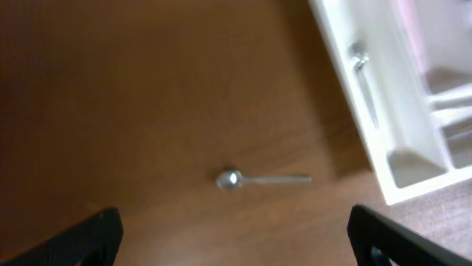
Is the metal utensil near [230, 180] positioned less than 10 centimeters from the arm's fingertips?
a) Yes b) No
b
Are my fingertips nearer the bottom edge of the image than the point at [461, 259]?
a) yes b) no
b
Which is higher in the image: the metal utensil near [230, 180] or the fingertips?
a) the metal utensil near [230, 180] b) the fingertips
a
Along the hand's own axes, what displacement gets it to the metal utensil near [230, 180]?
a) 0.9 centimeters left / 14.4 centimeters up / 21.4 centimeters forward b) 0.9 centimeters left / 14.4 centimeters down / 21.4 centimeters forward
b
